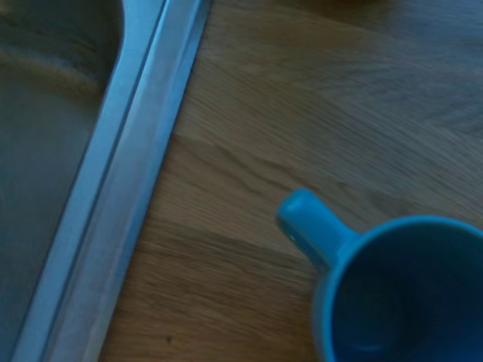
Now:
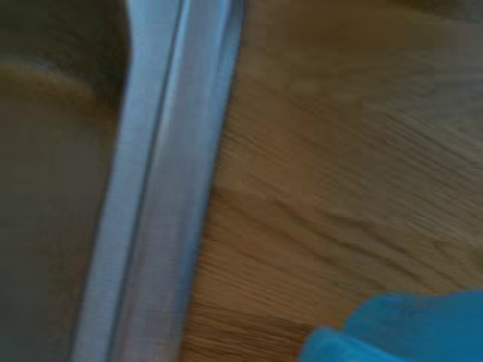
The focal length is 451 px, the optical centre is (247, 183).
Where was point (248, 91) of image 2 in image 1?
[206, 69]
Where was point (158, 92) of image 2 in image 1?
[139, 65]
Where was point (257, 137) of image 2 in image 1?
[210, 102]
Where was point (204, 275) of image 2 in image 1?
[162, 197]
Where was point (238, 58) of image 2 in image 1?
[201, 46]
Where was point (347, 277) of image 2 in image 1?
[270, 206]
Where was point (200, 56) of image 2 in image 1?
[171, 42]
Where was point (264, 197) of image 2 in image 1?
[212, 145]
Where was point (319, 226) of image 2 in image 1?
[252, 168]
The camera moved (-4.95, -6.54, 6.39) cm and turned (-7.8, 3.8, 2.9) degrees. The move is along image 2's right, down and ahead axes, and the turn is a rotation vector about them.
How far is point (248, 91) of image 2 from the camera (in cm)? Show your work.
In image 1: (206, 69)
Lens distortion: small
Without the rotation = (206, 69) rotated by (7.8, -3.8, -2.9) degrees = (165, 3)
Parallax in y = 3 - 91 = -88 px
Pixels from centre = 3 - 183 = -180 px
Depth = (focal length * move down - pixels from centre * move ahead) / parallax = (451 * (-6.54) - (-180) * 6.39) / (-88) = (-2949.54 - (-1150.2)) / (-88) = -1799.34 / (-88) = 20.4 cm
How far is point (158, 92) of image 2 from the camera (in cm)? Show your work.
In image 1: (139, 65)
Lens distortion: small
Without the rotation = (139, 65) rotated by (7.8, -3.8, -2.9) degrees = (93, 0)
Parallax in y = 0 - 92 = -92 px
Pixels from centre = 0 - 183 = -183 px
Depth = (focal length * move down - pixels from centre * move ahead) / parallax = (451 * (-6.54) - (-183) * 6.39) / (-92) = (-2949.54 - (-1169.37)) / (-92) = -1780.17 / (-92) = 19.3 cm
